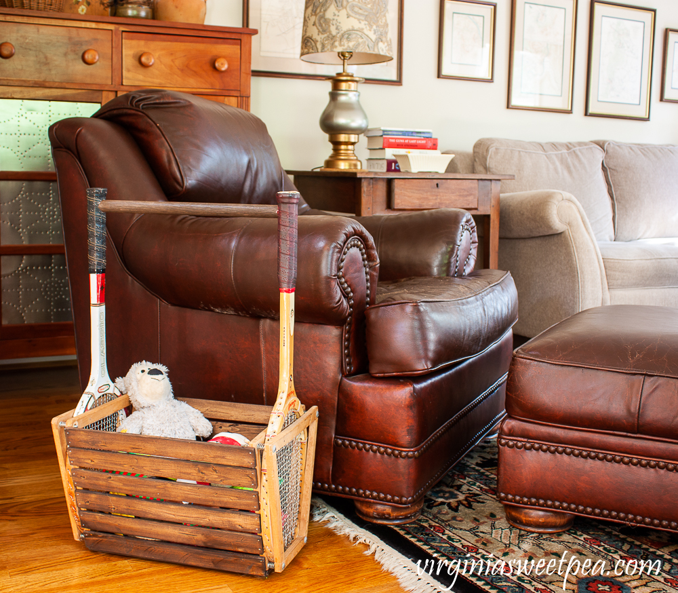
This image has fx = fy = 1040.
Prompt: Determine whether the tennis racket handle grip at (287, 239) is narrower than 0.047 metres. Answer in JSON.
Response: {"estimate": true}

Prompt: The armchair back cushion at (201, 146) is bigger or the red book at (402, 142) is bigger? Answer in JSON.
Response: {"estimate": "armchair back cushion"}

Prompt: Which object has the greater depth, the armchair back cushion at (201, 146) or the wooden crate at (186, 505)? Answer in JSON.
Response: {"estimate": "armchair back cushion"}

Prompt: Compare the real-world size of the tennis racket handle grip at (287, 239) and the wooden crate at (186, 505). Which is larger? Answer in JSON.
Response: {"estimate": "wooden crate"}

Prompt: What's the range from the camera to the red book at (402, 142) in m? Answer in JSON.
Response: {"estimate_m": 3.77}

